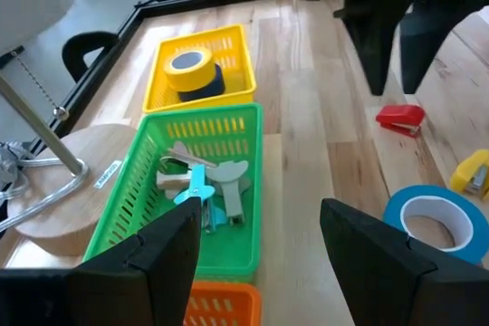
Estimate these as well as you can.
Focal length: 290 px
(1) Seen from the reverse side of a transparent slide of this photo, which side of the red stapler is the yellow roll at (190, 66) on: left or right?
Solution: right
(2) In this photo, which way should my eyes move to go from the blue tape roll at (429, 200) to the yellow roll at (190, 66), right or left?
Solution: left
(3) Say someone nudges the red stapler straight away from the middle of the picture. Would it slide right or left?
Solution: right
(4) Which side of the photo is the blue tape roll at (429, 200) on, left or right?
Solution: right
